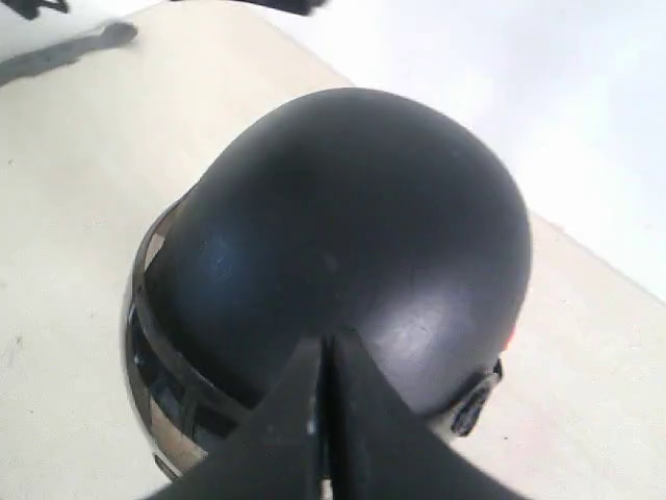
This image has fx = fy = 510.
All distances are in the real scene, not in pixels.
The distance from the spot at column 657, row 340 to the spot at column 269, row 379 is 61 cm.
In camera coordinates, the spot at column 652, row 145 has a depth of 58 cm.
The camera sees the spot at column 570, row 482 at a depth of 54 cm.
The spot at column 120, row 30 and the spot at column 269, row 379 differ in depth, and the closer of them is the spot at column 269, row 379.
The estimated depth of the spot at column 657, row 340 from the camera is 65 cm.
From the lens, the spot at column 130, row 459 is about 53 cm away.
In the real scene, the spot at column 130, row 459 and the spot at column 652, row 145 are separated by 65 cm, point to point.
